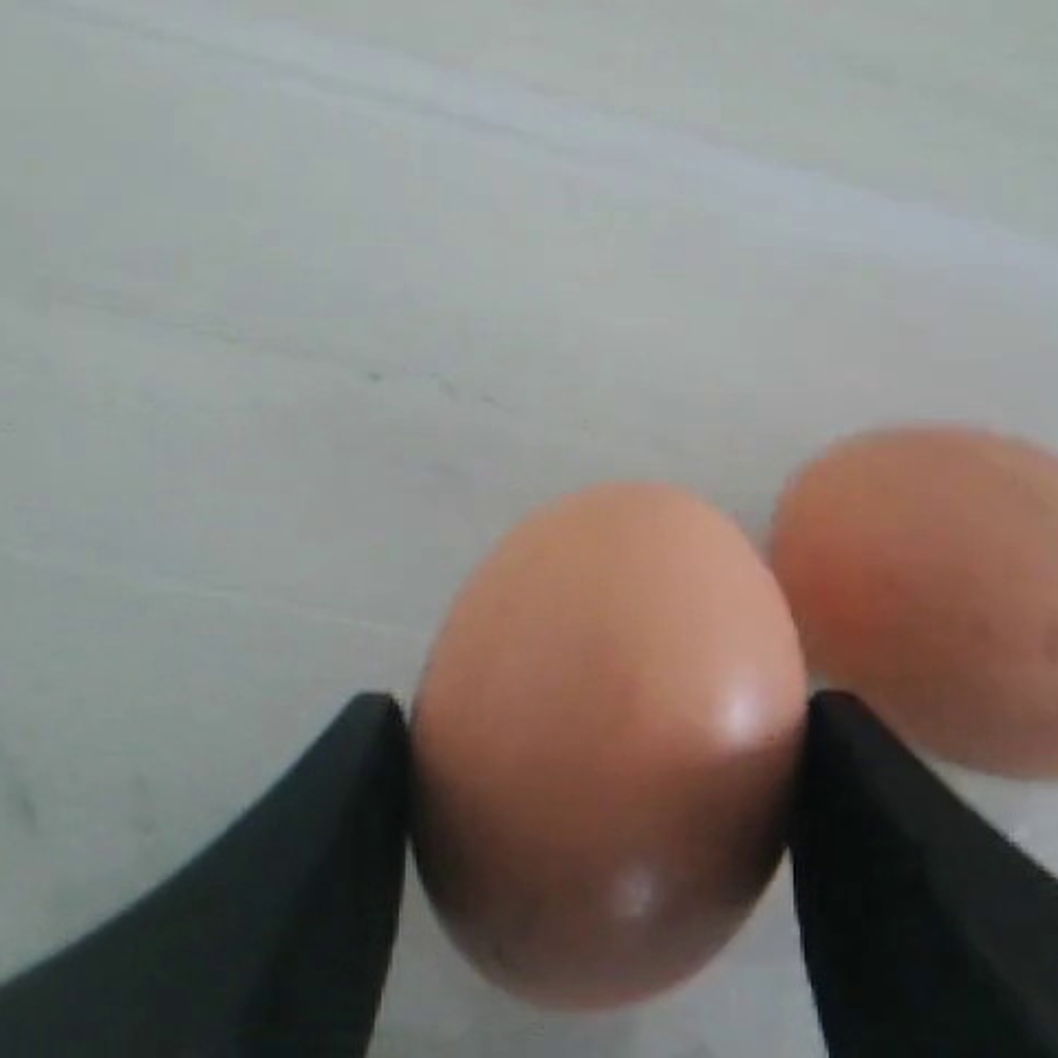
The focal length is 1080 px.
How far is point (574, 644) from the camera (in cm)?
10.4
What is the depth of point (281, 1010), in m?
0.077
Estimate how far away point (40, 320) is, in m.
0.168
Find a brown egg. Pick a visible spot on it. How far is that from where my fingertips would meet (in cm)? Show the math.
Where the fingertips would meet: at (606, 774), depth ~ 12.0 cm
Brown egg: at (611, 710), depth ~ 10.1 cm
Forward = object depth - fingertip depth = 10.1 - 12.0 = -1.9 cm
Right of the fingertips ~ 0.1 cm
Down from the fingertips ~ -1.1 cm
Straight-line distance = sqrt(forward**2 + right**2 + down**2) = sqrt((-1.9)**2 + 0.1**2 + (-1.1)**2) = 2.2 cm
